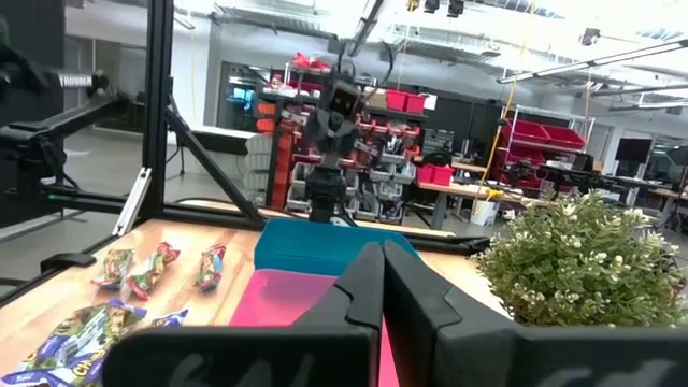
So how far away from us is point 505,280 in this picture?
34.1 centimeters

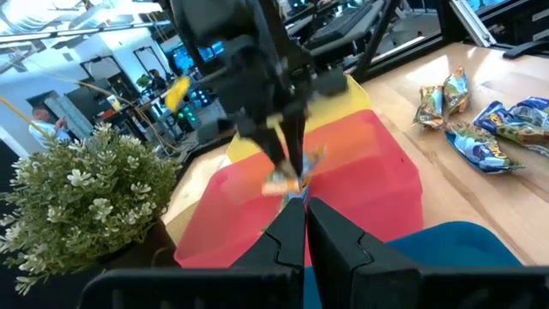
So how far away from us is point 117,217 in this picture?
28.1 centimeters

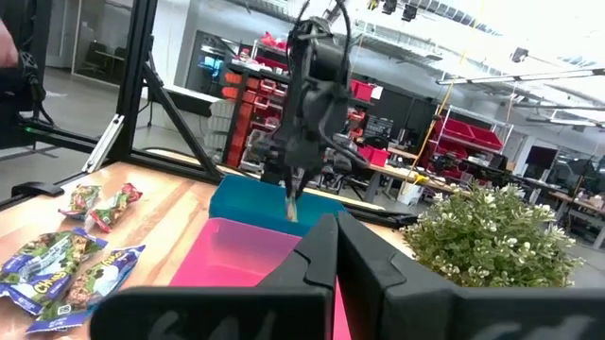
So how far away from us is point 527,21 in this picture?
358.1 centimeters

